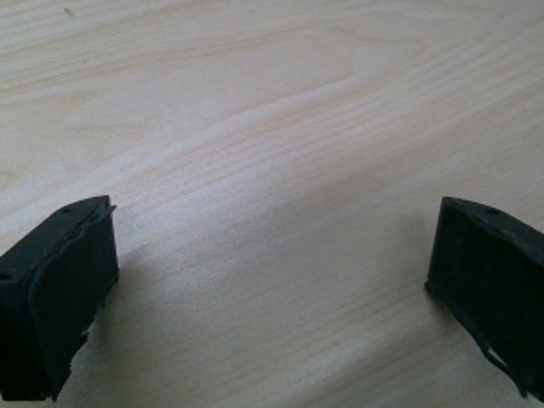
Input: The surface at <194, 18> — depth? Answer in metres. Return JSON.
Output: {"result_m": 0.148}
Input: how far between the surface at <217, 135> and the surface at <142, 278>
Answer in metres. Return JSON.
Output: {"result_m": 0.051}
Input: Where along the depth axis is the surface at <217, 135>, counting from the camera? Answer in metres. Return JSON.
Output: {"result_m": 0.125}
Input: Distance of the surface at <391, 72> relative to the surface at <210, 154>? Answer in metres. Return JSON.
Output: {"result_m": 0.072}
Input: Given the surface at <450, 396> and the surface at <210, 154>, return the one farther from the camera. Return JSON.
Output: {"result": "surface at <210, 154>"}
